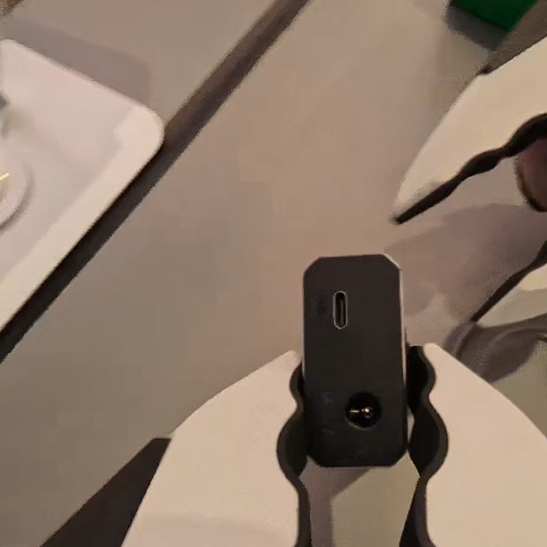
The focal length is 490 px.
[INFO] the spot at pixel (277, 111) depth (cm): 38.5
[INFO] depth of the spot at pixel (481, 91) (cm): 17.5
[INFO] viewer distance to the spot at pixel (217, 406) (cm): 10.3
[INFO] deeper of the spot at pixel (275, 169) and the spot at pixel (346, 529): spot at pixel (275, 169)
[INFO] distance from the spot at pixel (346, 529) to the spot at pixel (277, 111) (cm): 28.9
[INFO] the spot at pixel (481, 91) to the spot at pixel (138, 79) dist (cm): 29.3
